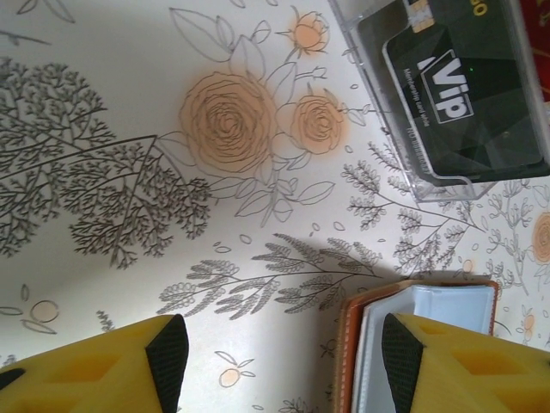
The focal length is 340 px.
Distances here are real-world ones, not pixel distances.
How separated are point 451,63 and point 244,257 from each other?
119mm

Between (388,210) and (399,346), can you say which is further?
(388,210)

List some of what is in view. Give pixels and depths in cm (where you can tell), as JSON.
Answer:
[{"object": "dark card", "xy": [468, 95], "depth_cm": 14.2}, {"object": "clear organiser", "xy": [382, 95]}]

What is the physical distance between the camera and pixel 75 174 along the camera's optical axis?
0.11 meters

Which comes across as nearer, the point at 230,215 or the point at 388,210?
the point at 230,215

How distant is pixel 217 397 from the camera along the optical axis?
0.14 meters

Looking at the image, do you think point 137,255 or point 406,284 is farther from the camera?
point 406,284

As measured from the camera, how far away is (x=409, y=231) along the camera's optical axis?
18.3cm

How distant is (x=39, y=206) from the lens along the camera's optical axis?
0.10 metres

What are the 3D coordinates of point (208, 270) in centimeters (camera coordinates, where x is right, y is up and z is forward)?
(-2.7, -2.5, 13.1)

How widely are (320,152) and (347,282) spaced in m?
0.07

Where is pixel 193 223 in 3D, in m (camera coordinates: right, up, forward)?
(-0.032, -0.006, 0.128)

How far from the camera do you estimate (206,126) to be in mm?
128

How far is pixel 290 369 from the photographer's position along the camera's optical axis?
152 mm

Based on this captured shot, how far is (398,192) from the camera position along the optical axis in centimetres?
17.7

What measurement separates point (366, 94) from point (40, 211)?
0.14 m

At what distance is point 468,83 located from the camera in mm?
140

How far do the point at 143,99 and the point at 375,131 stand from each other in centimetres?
10.9
